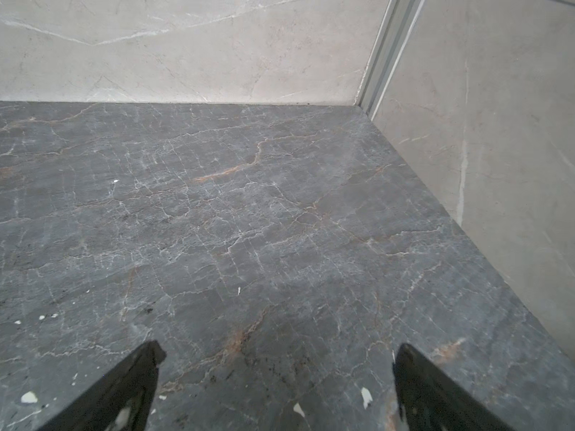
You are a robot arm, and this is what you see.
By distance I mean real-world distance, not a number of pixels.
Let me check the distance from the spot at [501, 178] to the spot at [199, 77]. Use a full sentence. Measured point to point, the spot at [501, 178] and the spot at [199, 77] are 42.1 cm apart.
Let me check the distance from the spot at [436, 119] to the spot at [93, 392]. Use a full sentence. Measured point to point, the spot at [436, 119] and the spot at [93, 392] are 42.2 cm apart.
Let me check the distance from the spot at [4, 412] to the spot at [294, 324]. Use a full sentence. Measured point to point, the spot at [4, 412] and the spot at [294, 324] are 17.7 cm apart.
In this picture, how far from the camera is the spot at [294, 324]? Use a full sentence. From where the picture was taken, the spot at [294, 324] is about 18.8 cm away.
Which is the far one, the spot at [93, 392] or the spot at [436, 119]? Use a full sentence. Depth comparison of the spot at [93, 392] and the spot at [436, 119]: the farther is the spot at [436, 119].
